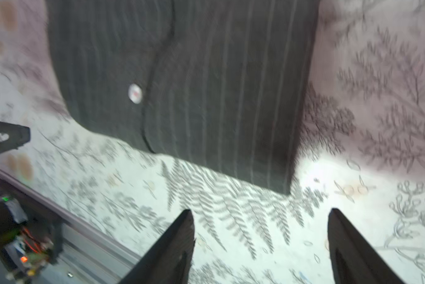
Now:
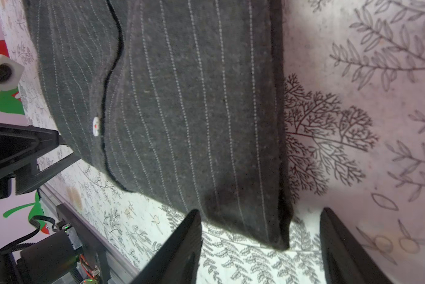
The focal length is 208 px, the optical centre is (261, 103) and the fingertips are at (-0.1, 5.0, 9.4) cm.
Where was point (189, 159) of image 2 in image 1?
[236, 128]
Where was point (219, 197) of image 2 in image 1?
[255, 157]
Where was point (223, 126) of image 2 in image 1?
[272, 108]
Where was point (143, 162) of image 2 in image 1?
[190, 127]
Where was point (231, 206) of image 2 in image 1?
[263, 163]
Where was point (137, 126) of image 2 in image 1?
[195, 99]
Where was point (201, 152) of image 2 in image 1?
[248, 123]
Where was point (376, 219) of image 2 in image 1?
[347, 176]
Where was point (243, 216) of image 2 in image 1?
[270, 169]
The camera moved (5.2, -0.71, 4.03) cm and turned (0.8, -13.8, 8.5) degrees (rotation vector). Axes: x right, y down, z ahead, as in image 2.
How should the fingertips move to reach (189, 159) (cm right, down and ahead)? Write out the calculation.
In image 1: (236, 128)
Lens distortion: small
Without the rotation = (236, 128) rotated by (-0.8, 13.8, -8.5) degrees = (290, 131)
Parallax in x = 290 - 189 = 101 px
Pixels from centre = 290 - 261 = 29 px
Depth = (focal length * move right - pixels from centre * move ahead) / parallax = (208 * 5.2 - 29 * 4.03) / 101 = (1081.6 - 116.87) / 101 = 964.73 / 101 = 9.6 cm
Right of the camera ~ -3.3 cm
Down from the camera ~ 2.4 cm
From the fingertips = (right, down, depth) - fingertips = (-3.3, 2.4, 9.6) - (-0.1, 5.0, 9.4) = (-3.2, -2.6, 0.2) cm
Is that point where the fingertips would close? no
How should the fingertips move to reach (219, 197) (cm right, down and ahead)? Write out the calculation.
In image 1: (255, 157)
Lens distortion: small
Without the rotation = (255, 157) rotated by (-0.8, 13.8, -8.5) degrees = (314, 158)
Parallax in x = 314 - 219 = 95 px
Pixels from centre = 314 - 261 = 53 px
Depth = (focal length * move right - pixels from centre * move ahead) / parallax = (208 * 5.2 - 53 * 4.03) / 95 = (1081.6 - 213.59) / 95 = 868.01 / 95 = 9.1 cm
Right of the camera ~ -1.8 cm
Down from the camera ~ 3.9 cm
From the fingertips = (right, down, depth) - fingertips = (-1.8, 3.9, 9.1) - (-0.1, 5.0, 9.4) = (-1.7, -1.1, -0.3) cm
Is that point where the fingertips would close? maybe
